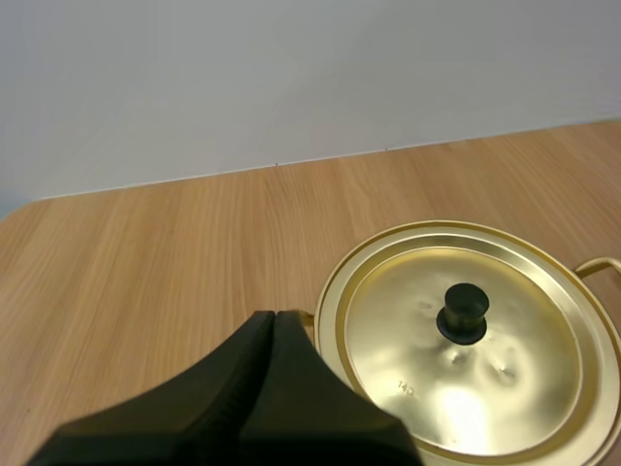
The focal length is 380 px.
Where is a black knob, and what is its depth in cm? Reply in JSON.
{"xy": [460, 320], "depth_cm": 20.2}
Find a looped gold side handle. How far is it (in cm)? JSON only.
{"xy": [596, 264], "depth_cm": 22.9}
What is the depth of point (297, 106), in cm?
41.6
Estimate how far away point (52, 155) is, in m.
0.425
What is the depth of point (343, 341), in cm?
22.9
